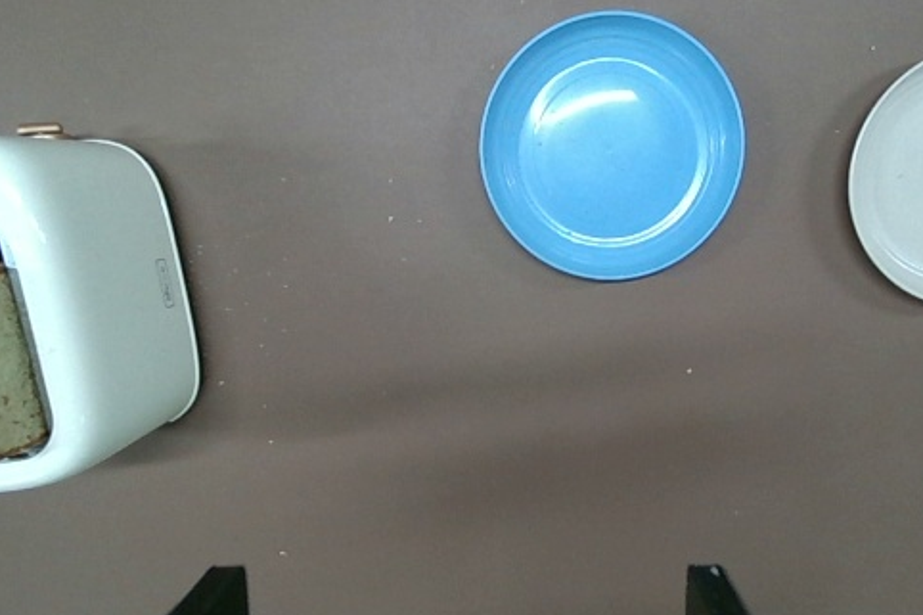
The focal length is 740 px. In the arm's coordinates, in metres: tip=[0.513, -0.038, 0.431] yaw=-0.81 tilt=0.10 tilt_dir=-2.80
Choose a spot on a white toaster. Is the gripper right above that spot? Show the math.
White toaster: at (71, 209)
Where the gripper would land: (528, 277)
Offset right in the image ~ -0.285 m
Offset up in the image ~ 0.067 m
Image right, in the arm's axes = (cos(yaw), sin(yaw)) = (cos(-0.81), sin(-0.81)) = (0.689, -0.724)
Image up, in the arm's axes = (-sin(yaw), cos(yaw)) = (0.724, 0.689)
Move = offset right * image right + offset up * image up = -0.285 * (0.689, -0.724) + 0.067 * (0.724, 0.689) = (-0.148, 0.253) m
Target = tip + move = (0.513, -0.038) + (-0.148, 0.253) = (0.365, 0.215) m
Length of the move = sqrt((-0.148)**2 + 0.253**2) = 0.293 m
Lined up (within 0.02 m)? 0.293 >= 0.02, so no
